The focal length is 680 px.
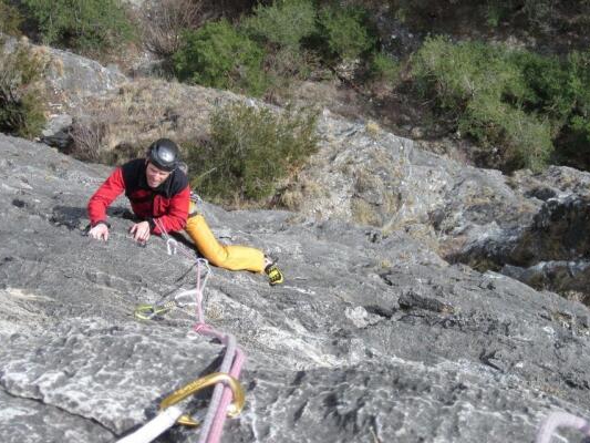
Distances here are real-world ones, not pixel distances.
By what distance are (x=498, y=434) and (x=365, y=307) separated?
9.74ft

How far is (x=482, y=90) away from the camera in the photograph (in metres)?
20.0

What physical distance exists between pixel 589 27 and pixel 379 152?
14.1m

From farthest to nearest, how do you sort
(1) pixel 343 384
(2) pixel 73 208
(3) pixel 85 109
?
(3) pixel 85 109 → (2) pixel 73 208 → (1) pixel 343 384

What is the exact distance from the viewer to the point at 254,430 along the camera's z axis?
1.87 metres

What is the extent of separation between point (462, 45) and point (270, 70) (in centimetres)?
623

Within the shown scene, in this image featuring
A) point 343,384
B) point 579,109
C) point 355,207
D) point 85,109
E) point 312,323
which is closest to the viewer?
point 343,384

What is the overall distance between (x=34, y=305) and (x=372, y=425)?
2059 millimetres

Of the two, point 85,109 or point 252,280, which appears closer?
point 252,280

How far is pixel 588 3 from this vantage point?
75.6 feet

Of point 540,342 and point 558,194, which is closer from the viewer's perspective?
point 540,342

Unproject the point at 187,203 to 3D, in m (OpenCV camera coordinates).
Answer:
(-0.76, -0.13, 4.80)

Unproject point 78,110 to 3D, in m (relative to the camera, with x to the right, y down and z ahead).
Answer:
(-4.77, -2.44, 14.96)

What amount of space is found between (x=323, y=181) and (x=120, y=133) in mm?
4351

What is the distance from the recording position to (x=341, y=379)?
2088 mm

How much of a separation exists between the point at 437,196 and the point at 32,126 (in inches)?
307

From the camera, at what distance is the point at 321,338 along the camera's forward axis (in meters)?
3.95

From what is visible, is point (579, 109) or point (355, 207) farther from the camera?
point (579, 109)

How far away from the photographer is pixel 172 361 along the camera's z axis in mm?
2116

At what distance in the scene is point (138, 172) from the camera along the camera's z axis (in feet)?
15.7

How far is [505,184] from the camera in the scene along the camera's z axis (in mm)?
13237

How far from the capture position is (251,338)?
355 centimetres

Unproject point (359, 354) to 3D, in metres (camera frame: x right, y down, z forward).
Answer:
(0.36, 0.74, 3.77)
